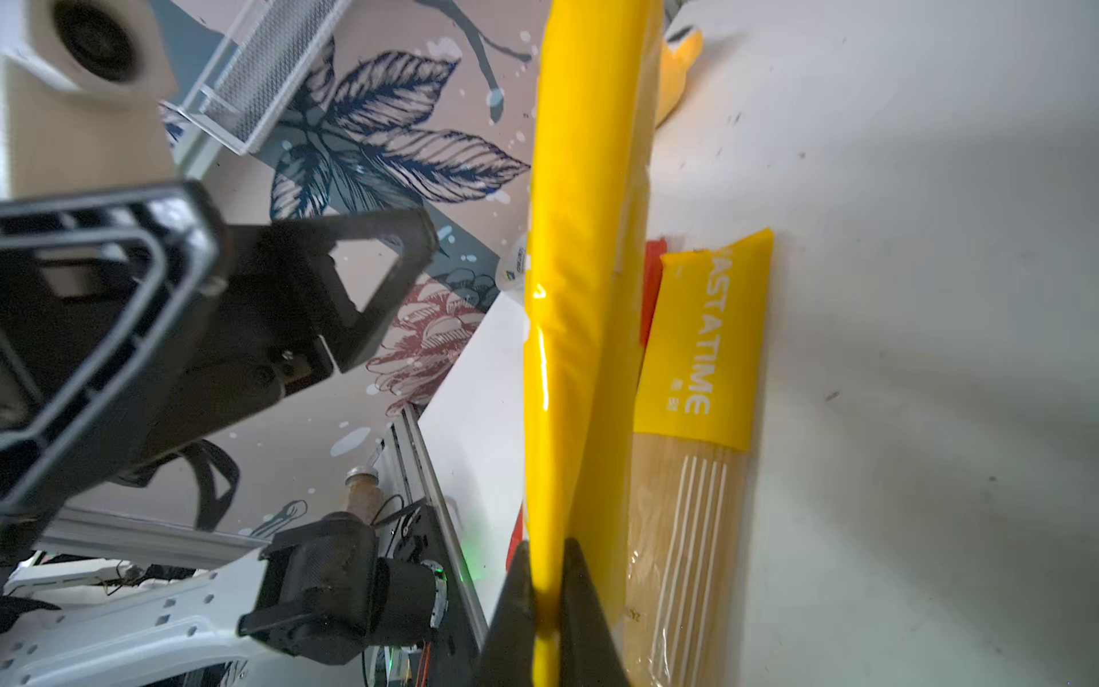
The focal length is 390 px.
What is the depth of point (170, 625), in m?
0.27
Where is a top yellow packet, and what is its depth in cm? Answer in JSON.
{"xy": [700, 370], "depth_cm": 26.0}
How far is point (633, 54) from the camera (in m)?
0.07
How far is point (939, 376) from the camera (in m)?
0.19
